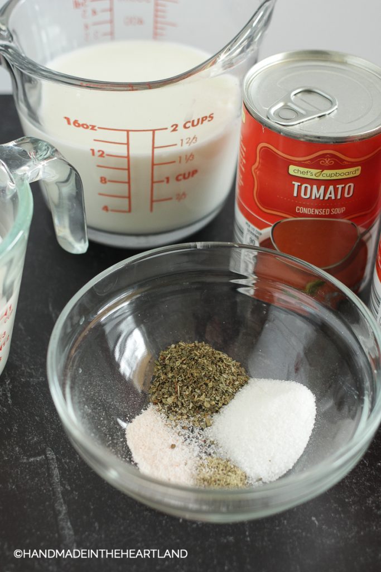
(1) How far does the pink himalayan salt near (161, 448) sit from the white salt near (265, 427)? (in centimetres) A rough figure will do. Tell me briefly.
Solution: Around 5 cm.
(2) How far does the pull tab on can lid near (302, 106) sit from the ground spice near (194, 381)? (in centimetres) A rough figure will do. Tell me briefly.
Solution: Around 13 cm.
(3) Quick one: is the ground spice near (194, 381) under 1.9 cm wide?
Solution: No
